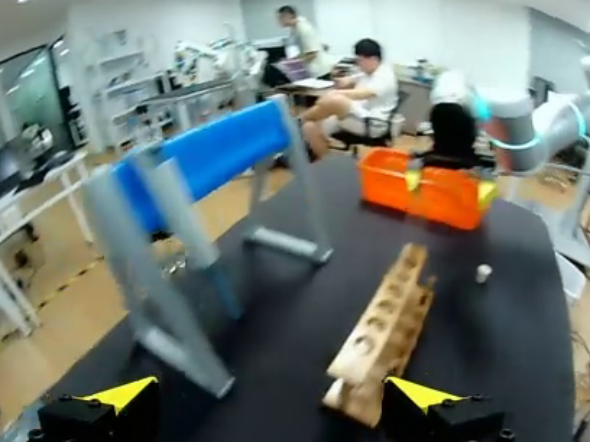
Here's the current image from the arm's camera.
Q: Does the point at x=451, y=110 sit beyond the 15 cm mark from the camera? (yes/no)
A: Yes
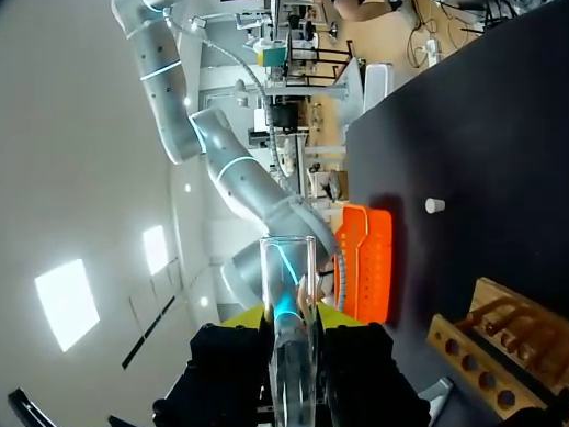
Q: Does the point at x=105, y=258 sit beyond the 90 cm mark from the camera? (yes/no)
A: Yes
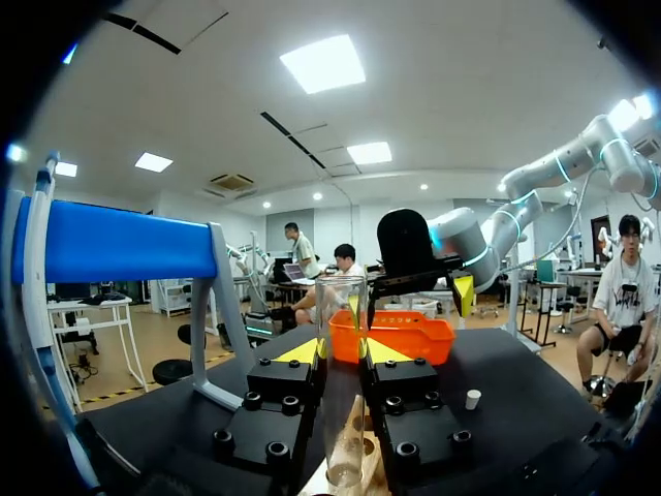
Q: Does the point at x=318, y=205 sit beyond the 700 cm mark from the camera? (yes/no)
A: No
